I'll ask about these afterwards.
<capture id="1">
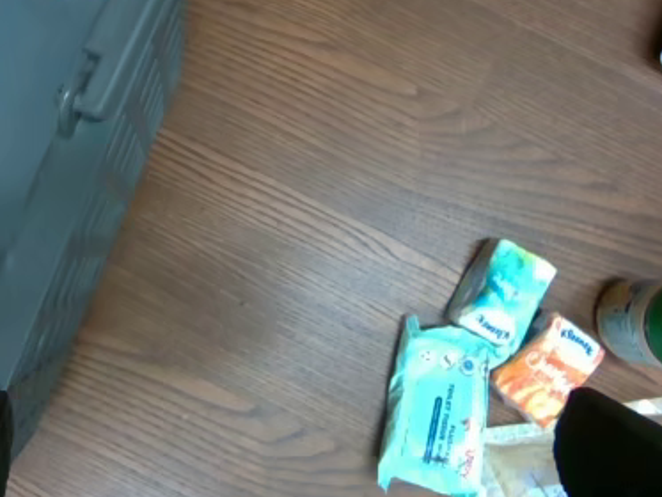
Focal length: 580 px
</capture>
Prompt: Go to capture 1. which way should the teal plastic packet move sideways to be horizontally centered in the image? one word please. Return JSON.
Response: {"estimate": "left"}

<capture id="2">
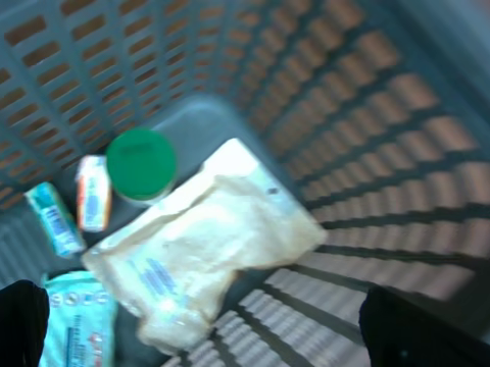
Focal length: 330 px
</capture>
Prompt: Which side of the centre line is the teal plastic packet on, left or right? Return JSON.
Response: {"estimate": "left"}

